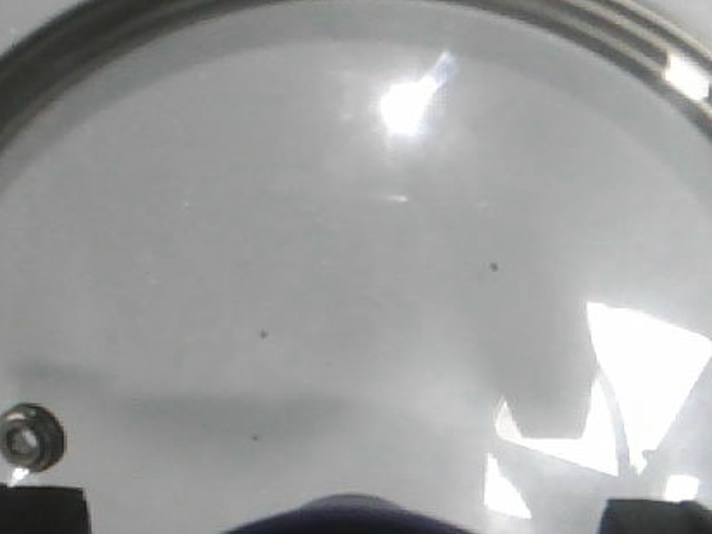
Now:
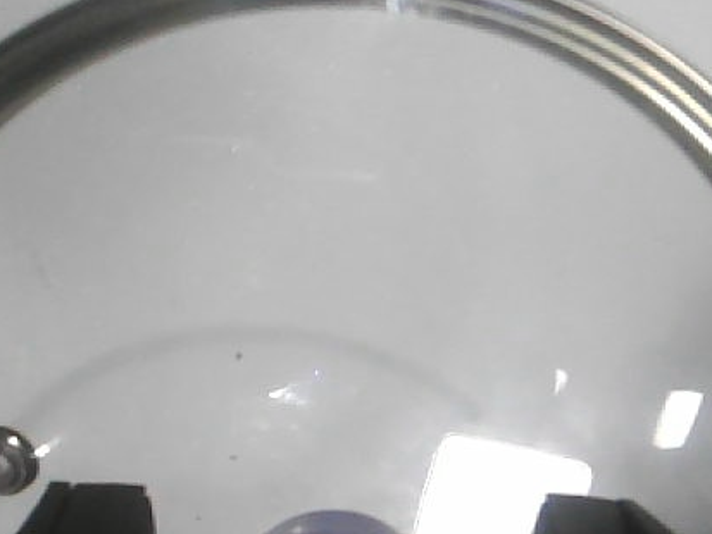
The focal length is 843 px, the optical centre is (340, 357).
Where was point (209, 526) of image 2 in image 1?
[539, 268]
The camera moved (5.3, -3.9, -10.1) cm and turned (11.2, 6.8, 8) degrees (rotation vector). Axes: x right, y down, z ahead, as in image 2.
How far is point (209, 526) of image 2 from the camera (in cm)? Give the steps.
In image 1: (539, 268)
Lens distortion: small
Corrected for the turn = (539, 268) rotated by (-11.2, -6.8, -8) degrees = (433, 414)
Shift in x = 433 - 209 = 224 px
Pixels from centre = 433 - 340 = 93 px
Depth = (focal length × move right - pixels from centre × move ahead) / shift = (843 × 5.3 - 93 × (-10.1)) / 224 = (4467.9 - (-939.3)) / 224 = 5407.2 / 224 = 24.1 cm
